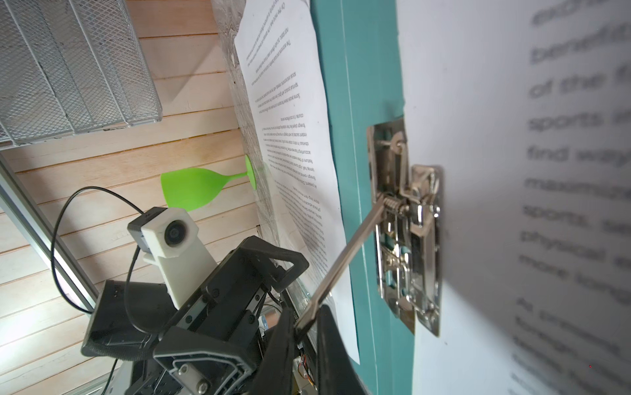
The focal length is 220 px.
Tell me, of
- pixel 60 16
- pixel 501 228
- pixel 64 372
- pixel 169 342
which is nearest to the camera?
pixel 501 228

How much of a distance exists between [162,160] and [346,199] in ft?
1.693

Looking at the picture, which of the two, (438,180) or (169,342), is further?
(169,342)

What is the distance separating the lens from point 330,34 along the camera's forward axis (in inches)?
4.32

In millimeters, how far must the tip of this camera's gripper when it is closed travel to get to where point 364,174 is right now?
72

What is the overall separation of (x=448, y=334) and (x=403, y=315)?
0.98 inches

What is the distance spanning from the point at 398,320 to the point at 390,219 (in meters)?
0.062

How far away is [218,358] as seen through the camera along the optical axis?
0.145 meters

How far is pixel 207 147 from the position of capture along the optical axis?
540 millimetres

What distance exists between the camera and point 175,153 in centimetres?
51.8

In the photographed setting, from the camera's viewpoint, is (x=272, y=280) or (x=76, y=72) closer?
(x=272, y=280)

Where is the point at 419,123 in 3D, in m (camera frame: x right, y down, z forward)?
(0.041, -0.023, 0.076)

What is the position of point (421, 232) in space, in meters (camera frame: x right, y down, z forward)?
(0.046, 0.013, 0.083)

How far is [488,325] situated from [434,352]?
37 millimetres

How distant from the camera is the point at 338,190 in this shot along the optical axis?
14.4 centimetres

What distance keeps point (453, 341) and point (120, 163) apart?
2.011ft

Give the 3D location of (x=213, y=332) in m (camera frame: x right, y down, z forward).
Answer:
(-0.079, 0.118, 0.201)

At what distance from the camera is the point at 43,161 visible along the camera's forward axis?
0.430 m

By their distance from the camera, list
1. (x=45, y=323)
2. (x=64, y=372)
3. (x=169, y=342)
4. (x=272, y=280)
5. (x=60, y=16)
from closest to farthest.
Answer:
(x=169, y=342) < (x=272, y=280) < (x=60, y=16) < (x=45, y=323) < (x=64, y=372)

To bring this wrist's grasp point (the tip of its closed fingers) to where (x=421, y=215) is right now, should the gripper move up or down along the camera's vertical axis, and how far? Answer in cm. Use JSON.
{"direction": "up", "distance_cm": 4.3}

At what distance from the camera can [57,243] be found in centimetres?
46.6

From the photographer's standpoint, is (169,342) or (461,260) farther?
(169,342)

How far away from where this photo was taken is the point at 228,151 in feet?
1.847

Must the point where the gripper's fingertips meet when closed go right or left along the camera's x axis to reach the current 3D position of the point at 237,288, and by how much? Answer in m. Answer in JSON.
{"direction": "left", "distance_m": 0.064}

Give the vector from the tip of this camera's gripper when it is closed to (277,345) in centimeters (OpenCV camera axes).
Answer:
(-0.6, -0.5, -2.3)

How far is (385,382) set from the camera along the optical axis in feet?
0.507
